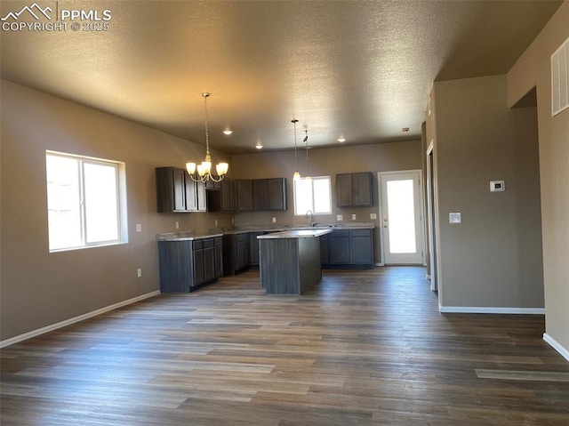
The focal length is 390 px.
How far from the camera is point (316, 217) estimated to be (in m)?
9.11

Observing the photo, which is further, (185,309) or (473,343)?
(185,309)

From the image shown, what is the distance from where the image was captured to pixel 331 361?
321 centimetres

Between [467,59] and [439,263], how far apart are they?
2291 mm

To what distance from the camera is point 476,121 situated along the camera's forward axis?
14.8 feet

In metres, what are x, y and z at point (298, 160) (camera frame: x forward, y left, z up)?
(9.20, -0.33, 1.24)

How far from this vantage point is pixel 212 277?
7.02 metres

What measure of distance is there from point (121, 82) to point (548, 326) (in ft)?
16.0

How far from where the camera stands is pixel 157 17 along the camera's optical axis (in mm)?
2896

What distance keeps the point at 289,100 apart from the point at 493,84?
7.96ft

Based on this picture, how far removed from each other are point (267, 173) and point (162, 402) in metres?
7.18

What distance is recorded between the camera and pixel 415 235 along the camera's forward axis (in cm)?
854

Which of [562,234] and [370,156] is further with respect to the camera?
[370,156]

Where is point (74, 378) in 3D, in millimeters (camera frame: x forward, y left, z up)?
(3062, 1661, -1306)

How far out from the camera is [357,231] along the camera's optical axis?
27.4 feet

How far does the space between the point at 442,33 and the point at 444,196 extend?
193cm

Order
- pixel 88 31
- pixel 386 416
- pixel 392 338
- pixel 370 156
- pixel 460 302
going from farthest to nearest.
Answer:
pixel 370 156 → pixel 460 302 → pixel 392 338 → pixel 88 31 → pixel 386 416

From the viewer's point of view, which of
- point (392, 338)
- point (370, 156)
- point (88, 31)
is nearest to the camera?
point (88, 31)

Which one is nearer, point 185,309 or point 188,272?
point 185,309

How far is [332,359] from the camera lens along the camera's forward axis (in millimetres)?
3252

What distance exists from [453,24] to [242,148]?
6.12 m

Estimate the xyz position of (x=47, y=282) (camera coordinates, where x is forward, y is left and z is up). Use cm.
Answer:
(442, 270, -79)

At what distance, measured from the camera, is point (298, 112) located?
5.75 meters
